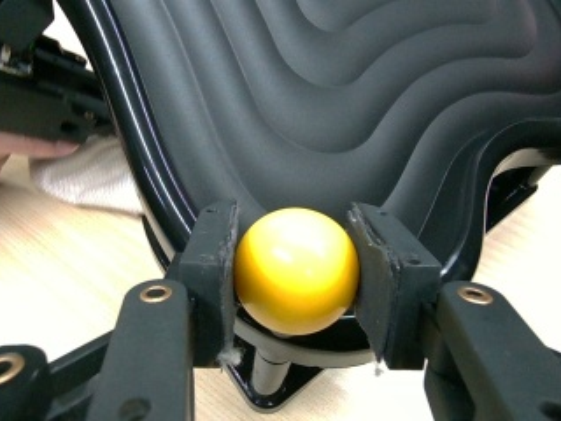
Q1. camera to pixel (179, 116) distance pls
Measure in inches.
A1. Its depth is about 5.6 in.

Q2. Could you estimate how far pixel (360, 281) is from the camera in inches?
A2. The camera is 3.7 in from pixel (360, 281).

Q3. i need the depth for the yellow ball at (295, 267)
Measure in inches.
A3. Depth: 3.4 in.

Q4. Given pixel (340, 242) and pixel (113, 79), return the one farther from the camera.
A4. Probably pixel (113, 79).

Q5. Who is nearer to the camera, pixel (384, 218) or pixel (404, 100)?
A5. Pretty sure it's pixel (384, 218).

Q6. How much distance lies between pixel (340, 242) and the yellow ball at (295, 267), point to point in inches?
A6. It's about 0.5 in.

